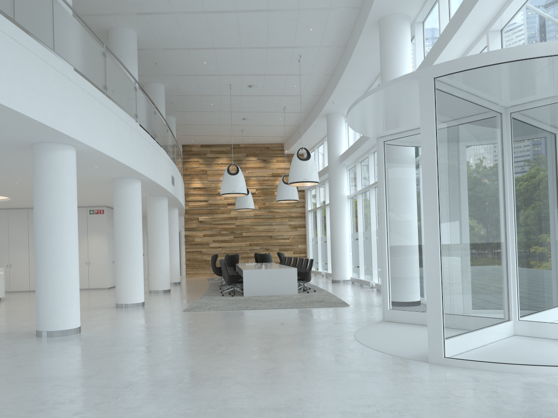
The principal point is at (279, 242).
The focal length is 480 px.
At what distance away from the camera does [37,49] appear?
6.52m

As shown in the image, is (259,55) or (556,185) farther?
(259,55)

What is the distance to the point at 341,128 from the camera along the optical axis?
688 inches

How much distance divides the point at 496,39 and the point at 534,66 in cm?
236

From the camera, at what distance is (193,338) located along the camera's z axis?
7115mm

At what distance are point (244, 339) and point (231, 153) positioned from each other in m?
18.7

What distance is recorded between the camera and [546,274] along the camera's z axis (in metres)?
4.63

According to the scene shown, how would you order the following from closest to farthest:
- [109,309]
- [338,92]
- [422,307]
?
1. [422,307]
2. [109,309]
3. [338,92]

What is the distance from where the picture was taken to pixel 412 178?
7.78 m

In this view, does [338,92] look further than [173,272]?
No

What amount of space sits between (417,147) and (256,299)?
6.25 meters

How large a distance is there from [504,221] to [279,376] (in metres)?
2.72

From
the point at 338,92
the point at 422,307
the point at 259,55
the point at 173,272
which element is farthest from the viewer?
the point at 173,272

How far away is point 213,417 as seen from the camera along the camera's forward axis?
371 centimetres

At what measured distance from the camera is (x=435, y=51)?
7.91 meters

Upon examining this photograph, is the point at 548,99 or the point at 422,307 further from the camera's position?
the point at 422,307

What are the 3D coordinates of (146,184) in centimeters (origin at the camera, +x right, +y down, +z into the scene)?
(-347, -153, 1270)

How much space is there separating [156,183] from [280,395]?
9394 millimetres

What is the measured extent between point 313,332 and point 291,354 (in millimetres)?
1502

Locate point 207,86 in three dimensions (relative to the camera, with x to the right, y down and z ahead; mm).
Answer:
(-2338, -5124, 15890)

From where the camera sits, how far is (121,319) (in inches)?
371

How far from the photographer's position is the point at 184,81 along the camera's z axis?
50.2 feet

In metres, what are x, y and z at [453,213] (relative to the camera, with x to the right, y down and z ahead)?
(1.82, -0.30, 5.03)
